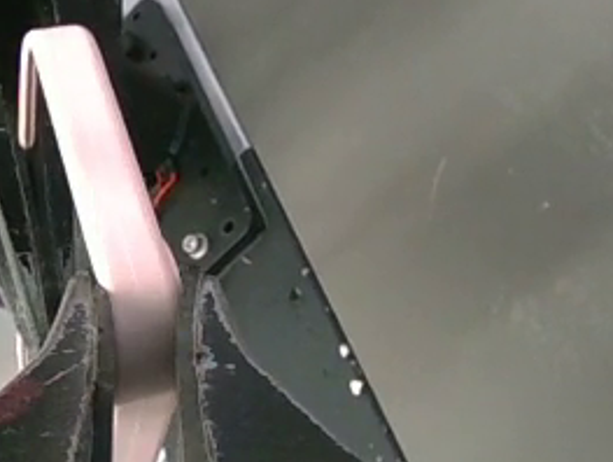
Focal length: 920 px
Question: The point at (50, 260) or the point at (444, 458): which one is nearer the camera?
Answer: The point at (50, 260)

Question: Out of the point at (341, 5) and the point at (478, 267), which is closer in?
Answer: The point at (478, 267)

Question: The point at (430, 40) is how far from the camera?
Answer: 0.419m

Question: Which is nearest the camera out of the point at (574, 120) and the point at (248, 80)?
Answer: The point at (574, 120)

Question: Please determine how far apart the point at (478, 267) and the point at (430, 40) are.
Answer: 0.110m

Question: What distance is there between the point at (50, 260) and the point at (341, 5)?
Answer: 0.298m

